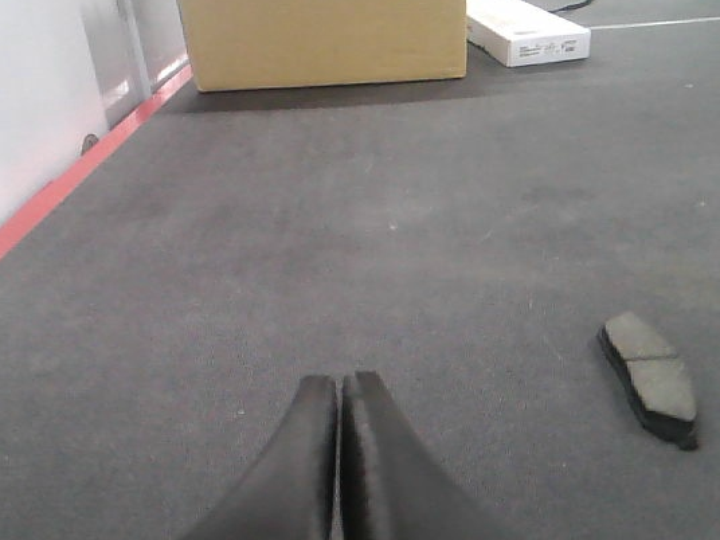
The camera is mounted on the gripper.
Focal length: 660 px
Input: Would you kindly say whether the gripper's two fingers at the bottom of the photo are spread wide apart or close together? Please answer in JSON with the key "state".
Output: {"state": "close together"}
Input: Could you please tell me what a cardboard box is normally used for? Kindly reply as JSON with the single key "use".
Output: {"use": "storing, packing or shipping items"}
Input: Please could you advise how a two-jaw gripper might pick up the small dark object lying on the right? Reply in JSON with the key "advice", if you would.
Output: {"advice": "Line the jaws up with its two long sides, close them gently around its middle, then lift straight up."}
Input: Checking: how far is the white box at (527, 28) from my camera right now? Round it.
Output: Estimated at 117 centimeters.
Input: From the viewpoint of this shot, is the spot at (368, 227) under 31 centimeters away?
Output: No
